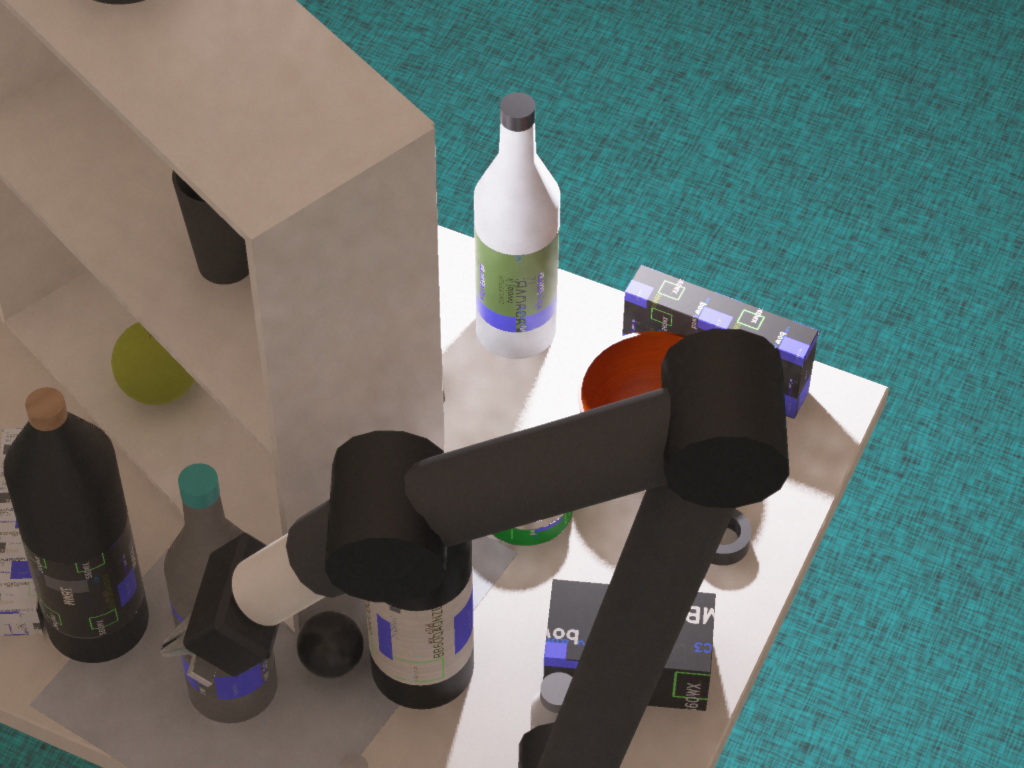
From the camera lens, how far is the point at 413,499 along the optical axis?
153.3cm

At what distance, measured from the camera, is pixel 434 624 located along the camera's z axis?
1.988 metres

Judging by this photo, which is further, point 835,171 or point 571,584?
point 835,171

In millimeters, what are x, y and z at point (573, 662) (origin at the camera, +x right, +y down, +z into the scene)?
(51, 230, 2051)

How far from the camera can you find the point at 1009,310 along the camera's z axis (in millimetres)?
3448

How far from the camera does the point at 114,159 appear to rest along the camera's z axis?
82.83 inches

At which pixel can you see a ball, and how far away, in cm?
(330,644), 206.8 cm

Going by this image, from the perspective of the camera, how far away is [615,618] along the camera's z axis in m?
1.660

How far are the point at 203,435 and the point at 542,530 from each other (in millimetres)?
327

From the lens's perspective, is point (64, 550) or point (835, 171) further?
point (835, 171)

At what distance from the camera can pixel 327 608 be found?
6.952 feet

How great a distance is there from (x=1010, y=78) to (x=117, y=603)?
207.2cm

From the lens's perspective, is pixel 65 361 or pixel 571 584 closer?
pixel 571 584

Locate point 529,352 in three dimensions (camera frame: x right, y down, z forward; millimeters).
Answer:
(16, -29, 2314)

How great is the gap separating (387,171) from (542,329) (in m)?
0.555

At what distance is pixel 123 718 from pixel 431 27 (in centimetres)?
189.4

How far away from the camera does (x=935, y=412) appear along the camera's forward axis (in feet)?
10.960

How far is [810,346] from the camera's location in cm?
221.3
